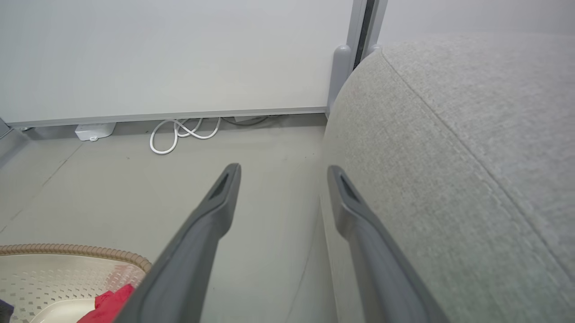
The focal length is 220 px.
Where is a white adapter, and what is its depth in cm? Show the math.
Location: (94, 131)
Endpoints: (76, 133), (112, 131)
Size in pixels = sqrt((112 - 76)^2 + (133 - 131)^2) = 36 px
True size: about 9.9 cm
Depth = focal length * true size / size in pixels = 220 * 9.9 / 36 = 60.5 cm
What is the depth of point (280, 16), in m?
0.453
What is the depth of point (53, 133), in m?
0.664
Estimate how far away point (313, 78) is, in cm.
55.7
